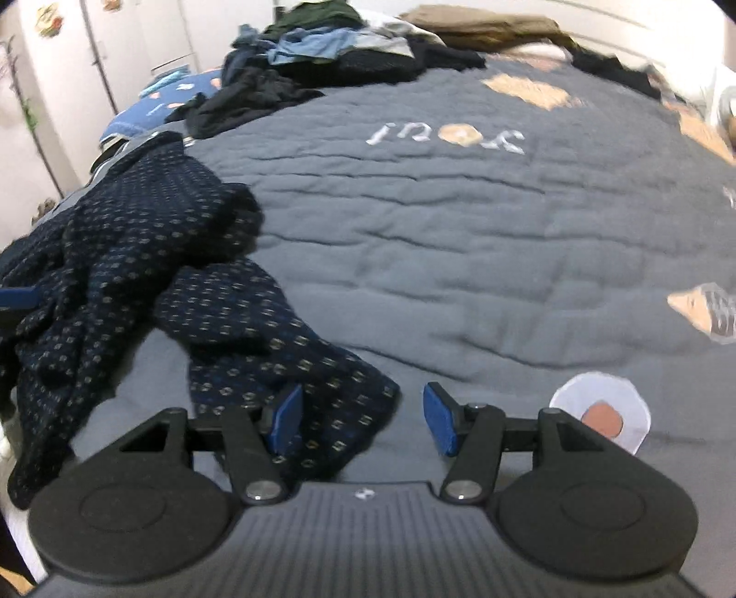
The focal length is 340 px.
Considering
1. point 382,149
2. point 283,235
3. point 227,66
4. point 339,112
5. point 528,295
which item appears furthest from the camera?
point 227,66

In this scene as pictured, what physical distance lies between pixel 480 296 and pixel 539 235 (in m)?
0.091

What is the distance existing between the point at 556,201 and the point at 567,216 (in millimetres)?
26

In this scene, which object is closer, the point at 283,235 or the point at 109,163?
the point at 283,235

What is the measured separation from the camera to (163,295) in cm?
22.9

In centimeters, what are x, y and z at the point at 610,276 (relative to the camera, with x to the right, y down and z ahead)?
(18.9, -2.5, 21.2)

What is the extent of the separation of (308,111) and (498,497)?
0.627 m

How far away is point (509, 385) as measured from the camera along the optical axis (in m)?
0.174

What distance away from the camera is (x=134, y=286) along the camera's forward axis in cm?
21.8

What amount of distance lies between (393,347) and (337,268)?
0.286ft

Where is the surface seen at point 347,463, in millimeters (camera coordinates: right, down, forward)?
(-8, 76, 157)

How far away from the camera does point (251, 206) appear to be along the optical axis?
11.78 inches

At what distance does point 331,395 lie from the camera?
0.169 metres

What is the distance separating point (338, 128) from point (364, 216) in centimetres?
25.0

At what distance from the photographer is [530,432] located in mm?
82

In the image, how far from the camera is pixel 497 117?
44.4 cm

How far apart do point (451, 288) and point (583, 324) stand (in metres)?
0.095

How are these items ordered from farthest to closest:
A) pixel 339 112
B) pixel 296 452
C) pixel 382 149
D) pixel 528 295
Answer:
1. pixel 339 112
2. pixel 382 149
3. pixel 528 295
4. pixel 296 452

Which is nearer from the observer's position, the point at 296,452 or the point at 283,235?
the point at 296,452

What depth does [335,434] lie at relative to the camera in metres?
0.162

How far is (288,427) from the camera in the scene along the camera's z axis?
0.356 ft

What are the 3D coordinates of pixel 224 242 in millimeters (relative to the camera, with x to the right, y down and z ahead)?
(-116, -56, 268)
